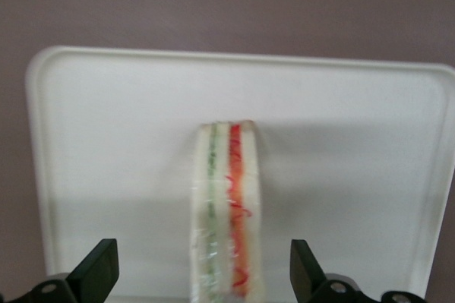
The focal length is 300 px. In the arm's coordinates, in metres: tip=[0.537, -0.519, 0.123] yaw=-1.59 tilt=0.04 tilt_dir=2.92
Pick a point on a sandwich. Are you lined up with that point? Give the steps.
Sandwich: at (226, 213)
Spot straight below the gripper: (210, 216)
Offset right in the image ≈ 0.011 m
Offset up in the image ≈ 0.002 m
Image right, in the arm's axes = (cos(yaw), sin(yaw)) = (cos(-1.59), sin(-1.59)) = (-0.019, -1.000)
Image up, in the arm's axes = (-sin(yaw), cos(yaw)) = (1.000, -0.019)
Move = offset right × image right + offset up × image up = 0.011 × (-0.019, -1.000) + 0.002 × (1.000, -0.019) = (0.002, -0.011) m
Goal = tip + move = (0.537, -0.519) + (0.002, -0.011) = (0.539, -0.530) m
Length of the move = √(0.002² + (-0.011)²) = 0.011 m
Lined up (within 0.02 m)? 0.011 < 0.02, so yes
